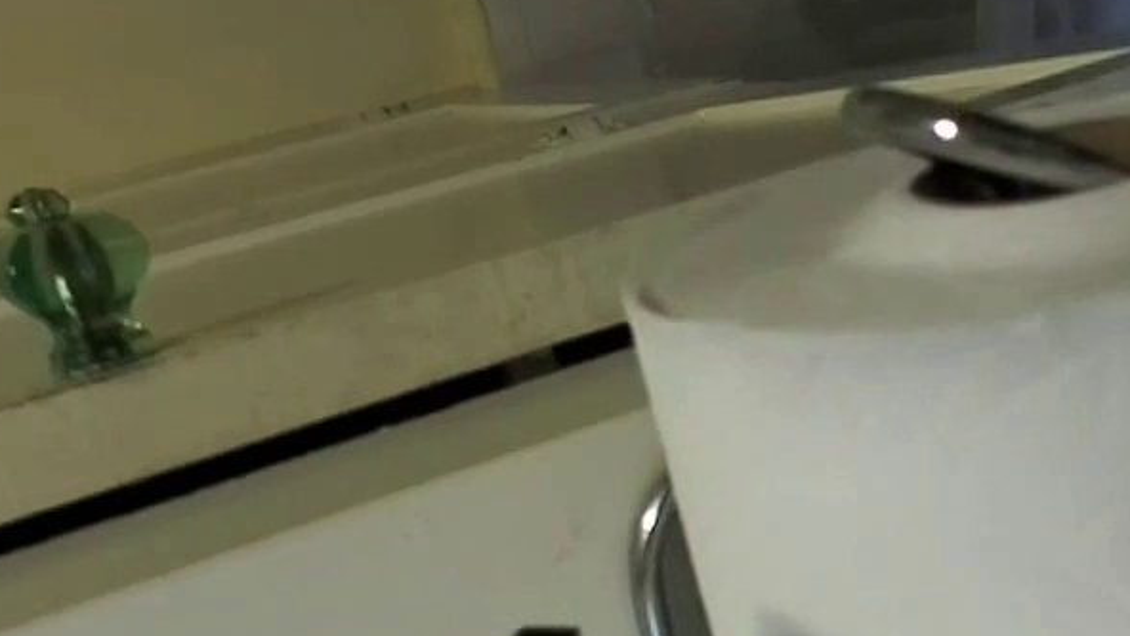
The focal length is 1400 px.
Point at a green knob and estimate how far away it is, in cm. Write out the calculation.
Position in the image: (67, 266)
Opposite edges: (66, 379), (71, 211)
Size in the image = √((71 − 66)² + (379 − 211)²) = 168 px
True size ≈ 3.3 cm
Distance = focal length × true size ÷ size in the image = 1400 × 3.3 ÷ 168 = 27.5 cm
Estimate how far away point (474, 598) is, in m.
0.26
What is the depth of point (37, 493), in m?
0.27
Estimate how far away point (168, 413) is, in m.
0.28
